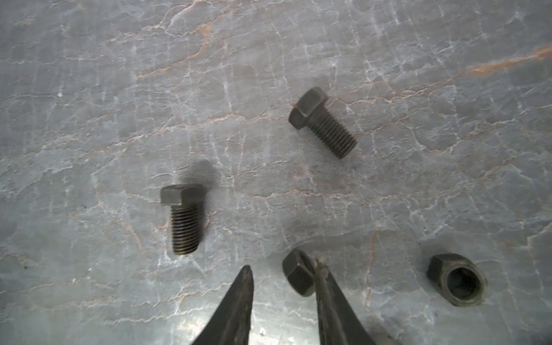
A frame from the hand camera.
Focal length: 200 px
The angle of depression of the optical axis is 78°.
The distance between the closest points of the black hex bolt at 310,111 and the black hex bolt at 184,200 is 7 centimetres.
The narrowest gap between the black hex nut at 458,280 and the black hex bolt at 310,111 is 7 centimetres.
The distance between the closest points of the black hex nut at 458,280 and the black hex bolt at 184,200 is 13 centimetres.
